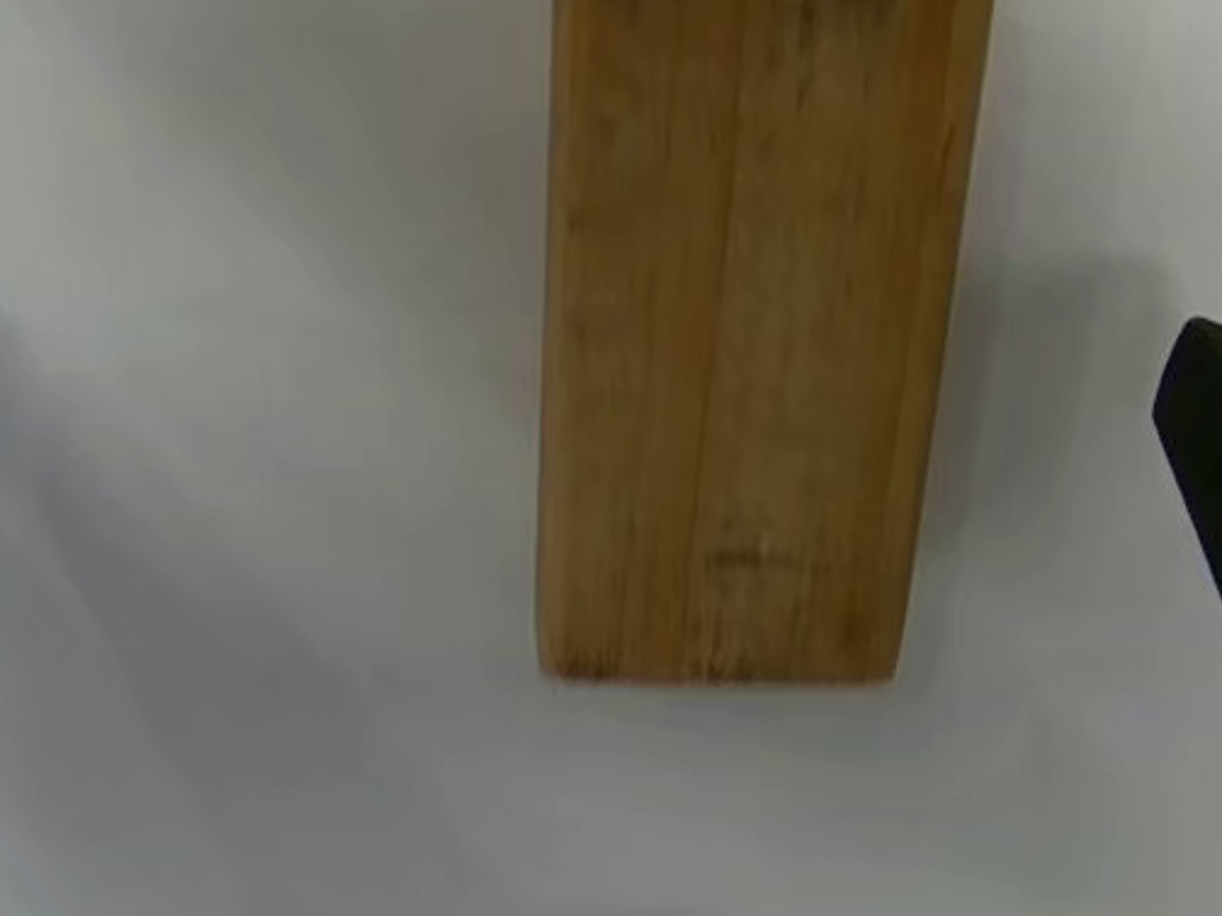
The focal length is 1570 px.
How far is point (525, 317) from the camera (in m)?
0.146
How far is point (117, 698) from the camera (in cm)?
16.1
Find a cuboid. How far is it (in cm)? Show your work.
Location: (751, 287)
Edges: (545, 289), (950, 302)
Size in pixels = √((950 - 545)² + (302 - 289)²) = 405 px
Physical size ≈ 3.2 cm
Distance = focal length × physical size / size in pixels = 1570 × 3.2 / 405 = 12.4 cm
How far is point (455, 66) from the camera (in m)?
0.137
